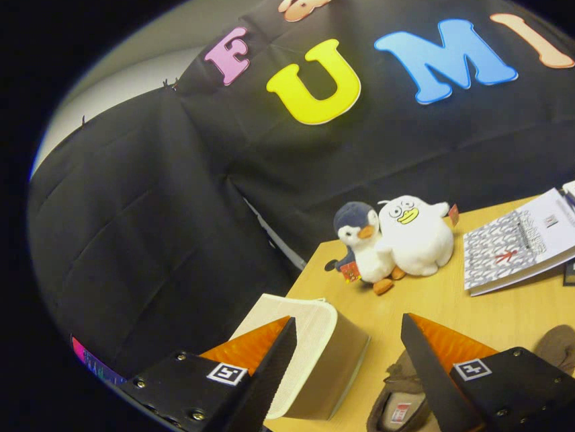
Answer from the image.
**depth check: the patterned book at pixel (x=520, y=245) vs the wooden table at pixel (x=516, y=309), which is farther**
The patterned book

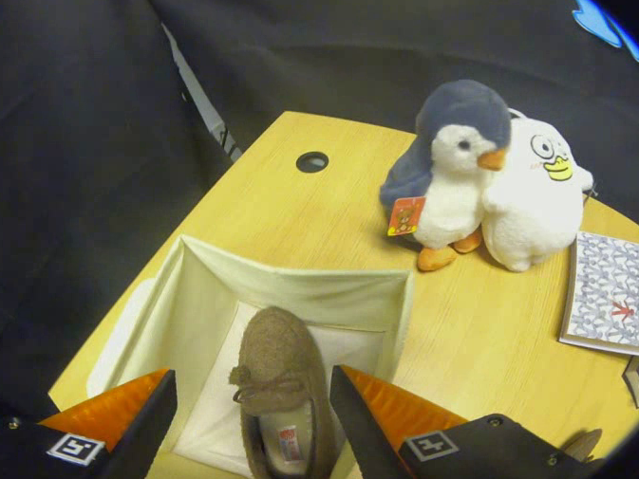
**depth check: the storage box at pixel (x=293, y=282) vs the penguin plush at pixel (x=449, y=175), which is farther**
The penguin plush

